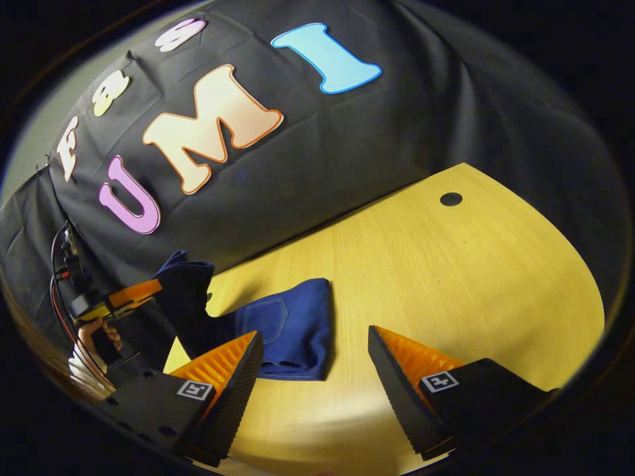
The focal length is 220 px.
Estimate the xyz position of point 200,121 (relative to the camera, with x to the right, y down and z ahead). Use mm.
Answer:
(-309, -356, 424)

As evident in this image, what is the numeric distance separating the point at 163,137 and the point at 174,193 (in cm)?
21.1

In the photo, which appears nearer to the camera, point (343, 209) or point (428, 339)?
point (428, 339)

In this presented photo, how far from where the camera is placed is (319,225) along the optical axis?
2.188 feet

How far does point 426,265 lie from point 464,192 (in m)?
0.250

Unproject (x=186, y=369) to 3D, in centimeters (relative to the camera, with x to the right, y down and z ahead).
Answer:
(-7.2, 8.2, 7.9)

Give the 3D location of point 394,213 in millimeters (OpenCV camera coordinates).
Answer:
(198, -71, 517)

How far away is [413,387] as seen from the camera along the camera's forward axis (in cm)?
6.7

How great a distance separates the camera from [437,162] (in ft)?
1.683

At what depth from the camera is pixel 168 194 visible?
1.769 feet

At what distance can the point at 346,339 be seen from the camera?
12.97 inches

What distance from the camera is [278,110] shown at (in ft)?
1.408

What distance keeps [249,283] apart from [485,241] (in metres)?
0.650

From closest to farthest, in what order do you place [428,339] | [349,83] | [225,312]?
1. [428,339]
2. [349,83]
3. [225,312]

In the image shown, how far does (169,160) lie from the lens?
47.6cm

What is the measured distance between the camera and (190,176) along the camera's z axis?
20.34 inches

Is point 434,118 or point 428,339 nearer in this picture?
point 428,339

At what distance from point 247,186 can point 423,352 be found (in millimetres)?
576

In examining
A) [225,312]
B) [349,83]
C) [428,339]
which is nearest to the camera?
[428,339]

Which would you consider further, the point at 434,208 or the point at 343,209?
the point at 343,209

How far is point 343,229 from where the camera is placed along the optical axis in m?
0.588

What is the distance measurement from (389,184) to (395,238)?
0.209 meters

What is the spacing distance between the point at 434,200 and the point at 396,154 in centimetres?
17.3
